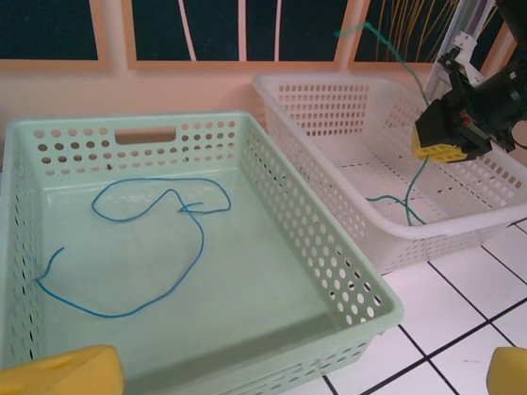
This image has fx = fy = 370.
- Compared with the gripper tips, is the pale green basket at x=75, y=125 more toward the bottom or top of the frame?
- Top.
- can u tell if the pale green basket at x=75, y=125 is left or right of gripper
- Left.
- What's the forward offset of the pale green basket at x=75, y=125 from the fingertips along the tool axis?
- About 328 mm.
